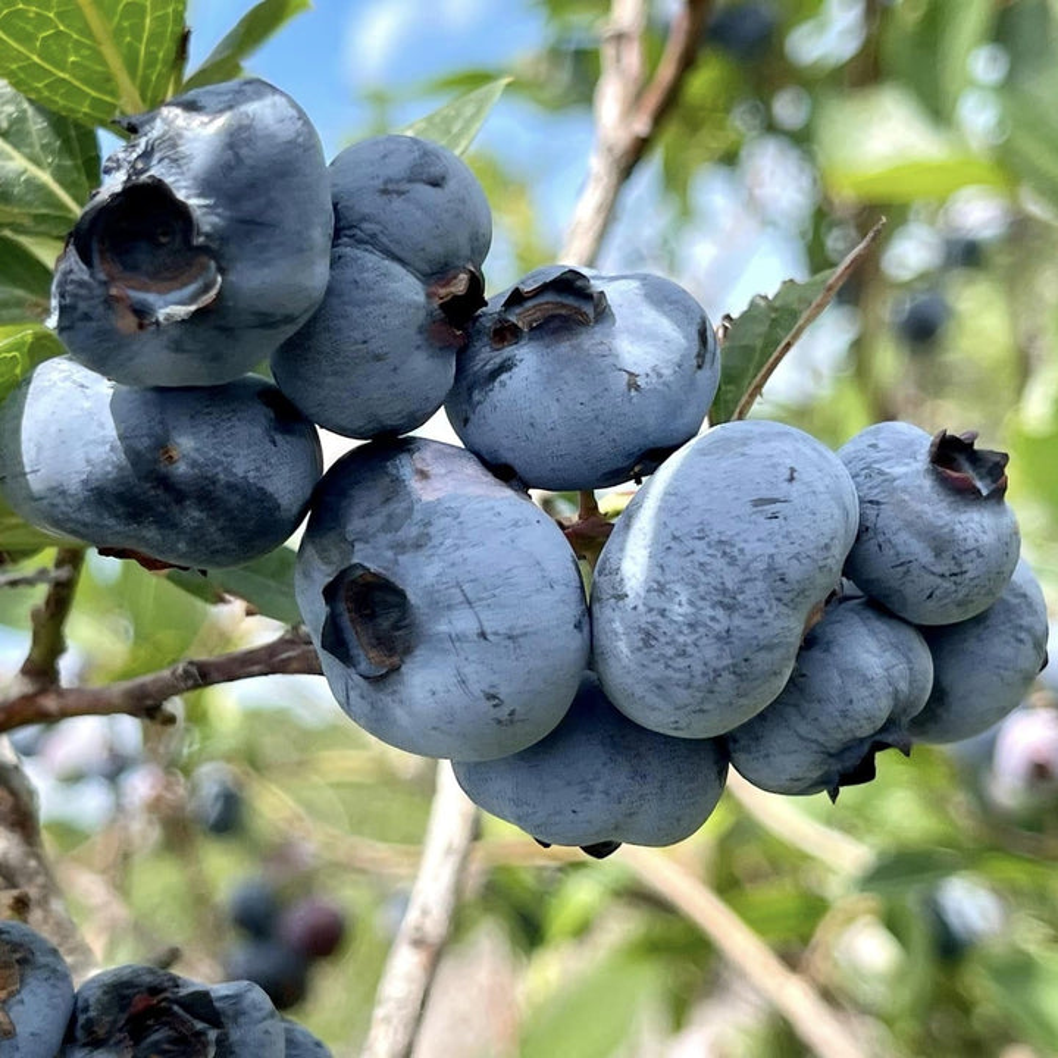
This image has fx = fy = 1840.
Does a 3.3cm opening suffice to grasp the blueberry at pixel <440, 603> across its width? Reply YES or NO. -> YES
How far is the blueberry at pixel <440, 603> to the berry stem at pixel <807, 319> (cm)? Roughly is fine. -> 3cm
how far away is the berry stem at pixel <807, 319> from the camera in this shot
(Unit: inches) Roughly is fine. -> 5in
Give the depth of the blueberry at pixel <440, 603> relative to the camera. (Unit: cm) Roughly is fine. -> 10cm
